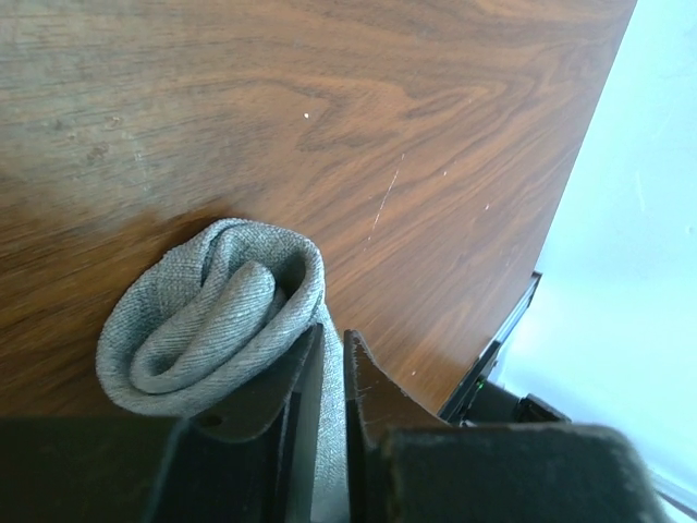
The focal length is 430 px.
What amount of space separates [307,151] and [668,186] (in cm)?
66.1

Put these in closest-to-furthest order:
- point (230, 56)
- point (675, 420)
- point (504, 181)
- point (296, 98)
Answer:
point (230, 56) < point (296, 98) < point (504, 181) < point (675, 420)

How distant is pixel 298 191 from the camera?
0.134 meters

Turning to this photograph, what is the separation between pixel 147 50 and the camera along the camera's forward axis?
8.1 cm

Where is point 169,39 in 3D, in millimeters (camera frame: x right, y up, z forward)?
(-37, 45, 83)

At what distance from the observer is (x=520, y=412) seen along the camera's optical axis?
0.545 metres

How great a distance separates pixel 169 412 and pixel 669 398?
0.866m

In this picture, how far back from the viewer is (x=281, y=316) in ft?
0.367

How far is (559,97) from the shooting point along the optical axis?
1.204 ft

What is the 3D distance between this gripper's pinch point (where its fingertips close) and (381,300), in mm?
79

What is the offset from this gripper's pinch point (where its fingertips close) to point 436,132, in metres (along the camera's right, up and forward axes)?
(0.045, 0.086, 0.048)

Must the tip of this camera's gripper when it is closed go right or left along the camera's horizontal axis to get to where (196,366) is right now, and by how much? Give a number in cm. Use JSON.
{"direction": "left", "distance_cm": 2.9}

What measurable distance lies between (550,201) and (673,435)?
1.708 ft

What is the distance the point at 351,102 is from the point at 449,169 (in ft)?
0.337

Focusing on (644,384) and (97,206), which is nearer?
(97,206)

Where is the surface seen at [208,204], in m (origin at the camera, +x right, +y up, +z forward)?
(-0.037, 0.015, 0.107)

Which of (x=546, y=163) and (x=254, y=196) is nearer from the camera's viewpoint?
(x=254, y=196)

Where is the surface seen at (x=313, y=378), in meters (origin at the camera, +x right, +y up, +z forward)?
(-0.010, -0.026, 0.096)

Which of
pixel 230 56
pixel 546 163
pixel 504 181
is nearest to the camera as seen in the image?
pixel 230 56

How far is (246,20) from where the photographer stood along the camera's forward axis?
0.312 feet

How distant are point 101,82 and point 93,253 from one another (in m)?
0.034

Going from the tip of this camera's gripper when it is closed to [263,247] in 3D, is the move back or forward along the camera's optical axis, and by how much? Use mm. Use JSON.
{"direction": "back", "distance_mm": 32}

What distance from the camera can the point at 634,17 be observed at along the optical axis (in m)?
0.543

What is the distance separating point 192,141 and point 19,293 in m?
0.046

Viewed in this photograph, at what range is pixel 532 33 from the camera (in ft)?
0.809

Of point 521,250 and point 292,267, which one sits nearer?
point 292,267

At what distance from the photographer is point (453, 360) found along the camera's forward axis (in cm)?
45.2
